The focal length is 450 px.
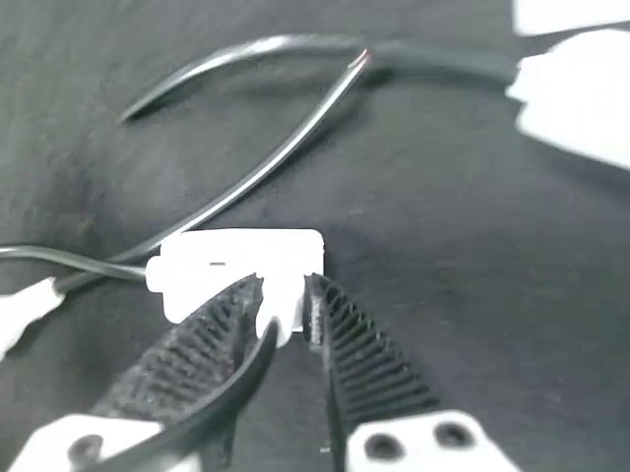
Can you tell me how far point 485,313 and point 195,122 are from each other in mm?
115

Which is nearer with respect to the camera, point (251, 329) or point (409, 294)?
point (251, 329)

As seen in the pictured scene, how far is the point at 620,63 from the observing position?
11.3 centimetres

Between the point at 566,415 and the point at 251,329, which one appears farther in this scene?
the point at 566,415

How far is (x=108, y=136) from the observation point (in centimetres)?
14.8

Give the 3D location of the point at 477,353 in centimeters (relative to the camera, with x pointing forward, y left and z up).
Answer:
(15.4, -5.8, -4.3)

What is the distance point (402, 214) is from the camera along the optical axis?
0.15 metres

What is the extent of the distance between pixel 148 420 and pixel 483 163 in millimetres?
117

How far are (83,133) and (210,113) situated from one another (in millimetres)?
43

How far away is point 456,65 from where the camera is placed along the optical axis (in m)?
0.14

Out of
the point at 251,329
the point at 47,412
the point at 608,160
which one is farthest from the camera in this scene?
the point at 47,412

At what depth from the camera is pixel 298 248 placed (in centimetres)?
14.1

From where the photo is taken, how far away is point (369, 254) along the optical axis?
0.491 feet

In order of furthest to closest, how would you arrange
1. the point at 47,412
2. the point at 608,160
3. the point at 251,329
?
the point at 47,412, the point at 608,160, the point at 251,329

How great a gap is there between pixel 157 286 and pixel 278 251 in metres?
0.04

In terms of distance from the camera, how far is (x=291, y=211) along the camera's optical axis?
0.15 metres

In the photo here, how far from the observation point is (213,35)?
5.49 inches

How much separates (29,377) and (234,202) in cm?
10.5

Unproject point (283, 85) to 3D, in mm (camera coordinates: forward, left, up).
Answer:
(141, 8, 45)

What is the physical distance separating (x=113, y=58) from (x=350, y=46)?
0.247 feet

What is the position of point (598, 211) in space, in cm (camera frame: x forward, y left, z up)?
(14.2, -9.1, 0.5)

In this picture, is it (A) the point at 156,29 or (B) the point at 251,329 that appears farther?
(A) the point at 156,29

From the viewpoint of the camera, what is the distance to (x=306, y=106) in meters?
0.14
